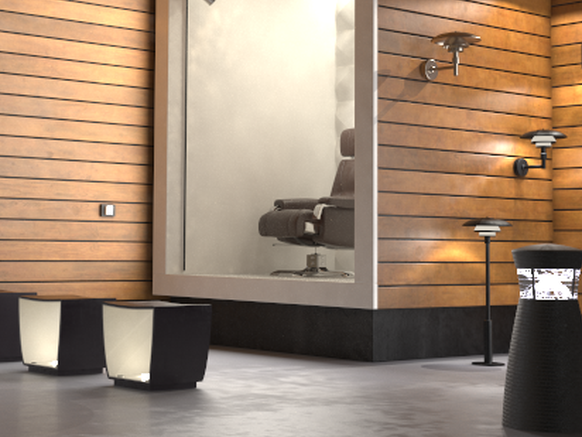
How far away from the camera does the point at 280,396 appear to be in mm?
5694

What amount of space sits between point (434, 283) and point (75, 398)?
111 inches

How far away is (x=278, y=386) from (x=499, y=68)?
2974 mm

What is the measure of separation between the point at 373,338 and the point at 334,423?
260cm

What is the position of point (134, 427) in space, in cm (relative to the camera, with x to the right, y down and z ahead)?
(-58, 77, 462)

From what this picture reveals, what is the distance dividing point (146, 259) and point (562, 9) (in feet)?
10.6

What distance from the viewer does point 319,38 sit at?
31.6ft

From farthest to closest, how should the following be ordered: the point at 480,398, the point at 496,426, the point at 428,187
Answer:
the point at 428,187 > the point at 480,398 > the point at 496,426

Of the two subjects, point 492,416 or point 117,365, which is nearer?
point 492,416

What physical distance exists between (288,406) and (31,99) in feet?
11.4

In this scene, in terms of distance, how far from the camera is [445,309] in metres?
7.93

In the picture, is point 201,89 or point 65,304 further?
point 201,89

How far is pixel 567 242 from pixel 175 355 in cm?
347

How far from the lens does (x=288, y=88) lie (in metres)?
9.39

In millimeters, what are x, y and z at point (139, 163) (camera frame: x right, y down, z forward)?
(-1050, -380, 8616)

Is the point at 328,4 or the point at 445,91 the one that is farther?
the point at 328,4

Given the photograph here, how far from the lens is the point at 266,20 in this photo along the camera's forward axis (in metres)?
9.24

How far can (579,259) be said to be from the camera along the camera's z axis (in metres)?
4.92

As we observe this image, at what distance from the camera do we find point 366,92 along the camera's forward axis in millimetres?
7275

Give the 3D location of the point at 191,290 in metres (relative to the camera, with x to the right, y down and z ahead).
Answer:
(-0.66, 0.48, 8.35)

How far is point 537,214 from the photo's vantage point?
8.32 metres

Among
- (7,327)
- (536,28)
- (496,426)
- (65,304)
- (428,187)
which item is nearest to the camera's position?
(496,426)

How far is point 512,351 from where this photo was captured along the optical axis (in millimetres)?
4967
